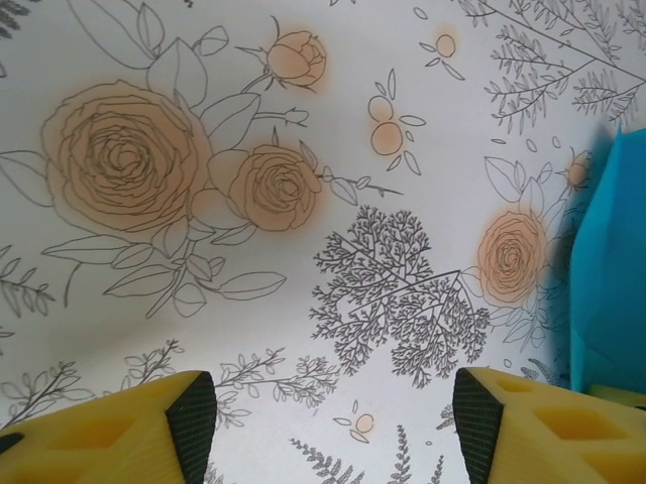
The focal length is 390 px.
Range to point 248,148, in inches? 4.6 in
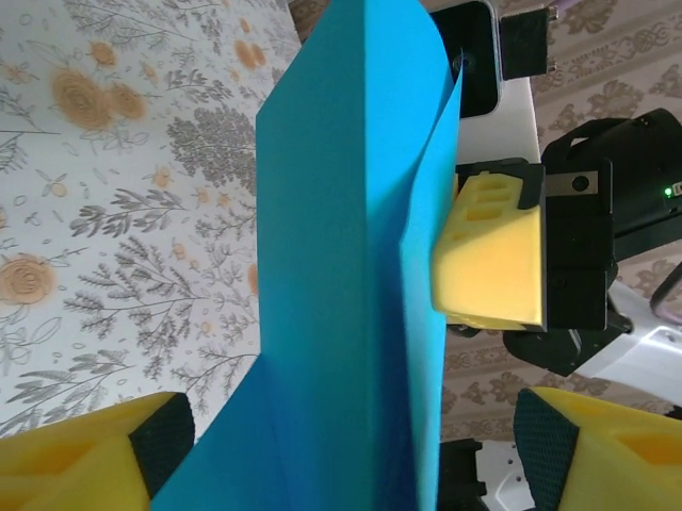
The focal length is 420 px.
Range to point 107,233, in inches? 11.4 in
